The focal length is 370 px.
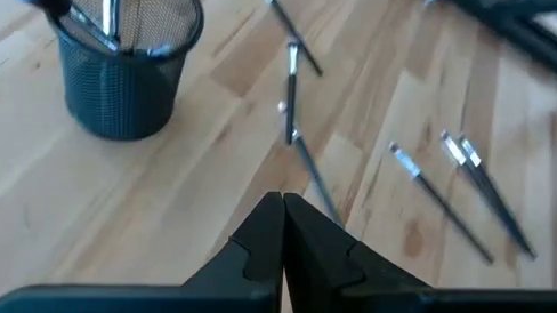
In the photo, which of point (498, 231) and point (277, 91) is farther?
point (498, 231)

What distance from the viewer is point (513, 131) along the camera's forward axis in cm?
47.3

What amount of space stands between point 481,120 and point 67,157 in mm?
443

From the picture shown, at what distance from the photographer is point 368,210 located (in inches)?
13.06

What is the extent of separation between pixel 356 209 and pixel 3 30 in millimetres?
320

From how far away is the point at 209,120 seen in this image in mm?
307

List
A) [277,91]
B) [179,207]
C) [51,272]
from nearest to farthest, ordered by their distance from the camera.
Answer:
1. [51,272]
2. [179,207]
3. [277,91]

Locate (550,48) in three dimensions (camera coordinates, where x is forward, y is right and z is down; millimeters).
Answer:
(579, 410, -163)

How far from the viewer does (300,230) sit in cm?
8.2

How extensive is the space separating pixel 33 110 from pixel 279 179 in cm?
19.2

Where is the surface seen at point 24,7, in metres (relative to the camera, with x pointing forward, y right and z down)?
(0.284, -0.207, -0.122)

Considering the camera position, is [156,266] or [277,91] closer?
[156,266]

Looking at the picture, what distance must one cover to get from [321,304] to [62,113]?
0.260 metres

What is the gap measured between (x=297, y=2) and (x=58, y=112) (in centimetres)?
28.3

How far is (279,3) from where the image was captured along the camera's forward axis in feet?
1.339

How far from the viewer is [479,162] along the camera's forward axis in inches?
16.54

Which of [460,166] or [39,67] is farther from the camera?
[460,166]

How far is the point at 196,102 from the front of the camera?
0.311 meters

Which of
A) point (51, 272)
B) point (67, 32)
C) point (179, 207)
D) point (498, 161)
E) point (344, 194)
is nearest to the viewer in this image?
point (67, 32)

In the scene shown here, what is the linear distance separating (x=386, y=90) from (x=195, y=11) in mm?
255

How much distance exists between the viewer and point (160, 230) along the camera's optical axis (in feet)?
0.830

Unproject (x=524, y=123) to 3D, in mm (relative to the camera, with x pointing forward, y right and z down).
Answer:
(490, 313, -42)

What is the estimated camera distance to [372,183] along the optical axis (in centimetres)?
34.8
